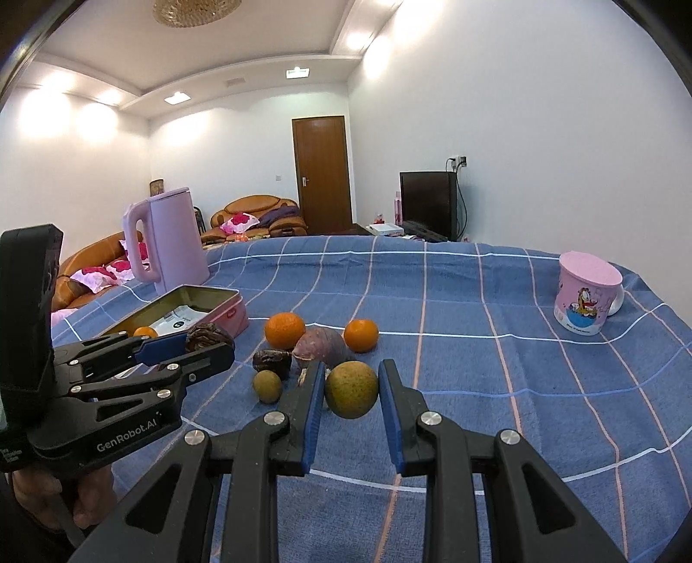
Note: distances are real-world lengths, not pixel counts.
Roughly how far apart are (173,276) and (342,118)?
4435mm

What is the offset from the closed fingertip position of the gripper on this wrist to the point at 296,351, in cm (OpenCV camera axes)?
(-4.6, 1.0, 9.8)

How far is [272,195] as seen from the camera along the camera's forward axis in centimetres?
397.7

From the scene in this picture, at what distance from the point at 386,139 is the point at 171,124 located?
143.47 inches

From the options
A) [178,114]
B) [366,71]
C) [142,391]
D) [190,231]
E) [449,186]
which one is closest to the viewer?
[142,391]

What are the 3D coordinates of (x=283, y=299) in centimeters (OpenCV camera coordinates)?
(-10.2, 0.3, 40.3)

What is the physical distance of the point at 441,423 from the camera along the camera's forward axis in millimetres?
71

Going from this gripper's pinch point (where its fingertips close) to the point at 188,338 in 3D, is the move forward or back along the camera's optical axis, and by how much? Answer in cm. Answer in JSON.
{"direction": "forward", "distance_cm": 2.7}

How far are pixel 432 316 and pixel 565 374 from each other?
181 mm

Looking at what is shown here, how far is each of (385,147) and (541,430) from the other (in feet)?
10.049

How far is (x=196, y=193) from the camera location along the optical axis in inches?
142.79

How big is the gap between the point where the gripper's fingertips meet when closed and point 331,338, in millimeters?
102

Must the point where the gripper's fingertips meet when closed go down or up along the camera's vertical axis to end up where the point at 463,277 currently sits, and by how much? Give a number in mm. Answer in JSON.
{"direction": "up", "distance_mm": 67}

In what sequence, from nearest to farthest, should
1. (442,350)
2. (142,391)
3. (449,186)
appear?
1. (142,391)
2. (442,350)
3. (449,186)

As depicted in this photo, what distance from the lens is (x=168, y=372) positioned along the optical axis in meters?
0.112

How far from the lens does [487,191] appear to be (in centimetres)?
129.3

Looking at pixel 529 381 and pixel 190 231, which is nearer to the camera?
pixel 529 381

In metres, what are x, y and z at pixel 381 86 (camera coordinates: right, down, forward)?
(0.364, -2.372, 2.268)

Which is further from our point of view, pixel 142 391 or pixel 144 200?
pixel 144 200

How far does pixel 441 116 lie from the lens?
1.483 metres

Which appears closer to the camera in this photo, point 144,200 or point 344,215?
point 144,200

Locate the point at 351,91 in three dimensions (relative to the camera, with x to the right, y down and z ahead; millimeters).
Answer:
(49, -3279, 3291)

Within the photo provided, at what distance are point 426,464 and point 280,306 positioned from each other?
1.132ft

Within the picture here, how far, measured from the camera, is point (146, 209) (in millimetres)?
383

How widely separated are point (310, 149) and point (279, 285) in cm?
419.6

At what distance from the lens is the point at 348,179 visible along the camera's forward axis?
4.204 m

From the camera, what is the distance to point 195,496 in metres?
0.042
